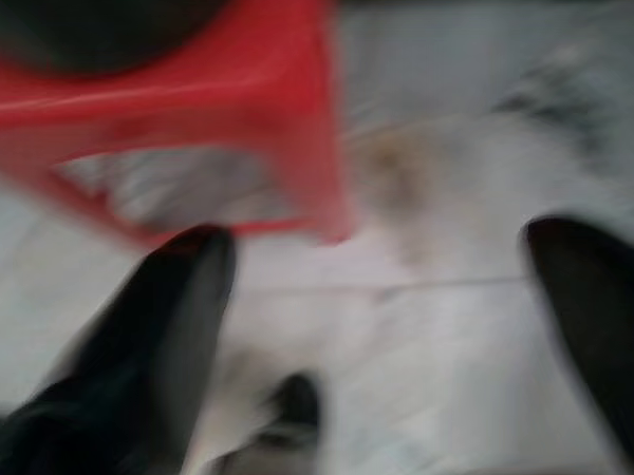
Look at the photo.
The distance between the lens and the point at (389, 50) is 81.8 cm.
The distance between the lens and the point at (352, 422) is 63.5 cm.
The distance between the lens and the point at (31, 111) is 23.1 cm.
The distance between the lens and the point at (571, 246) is 8.3 cm.
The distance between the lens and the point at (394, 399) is 63.8 cm.
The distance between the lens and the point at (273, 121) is 24.5 cm.
